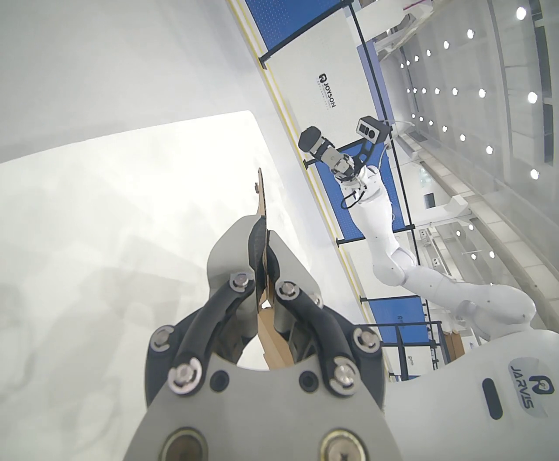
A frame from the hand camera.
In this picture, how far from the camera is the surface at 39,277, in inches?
approximately 7.0 inches

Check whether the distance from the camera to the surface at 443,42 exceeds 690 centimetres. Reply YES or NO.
NO

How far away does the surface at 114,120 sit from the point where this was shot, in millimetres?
approximately 874 millimetres

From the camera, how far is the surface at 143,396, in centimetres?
approximately 22.9 centimetres

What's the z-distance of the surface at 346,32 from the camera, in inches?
approximately 83.7 inches

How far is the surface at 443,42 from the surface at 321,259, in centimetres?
approximately 555.3 centimetres

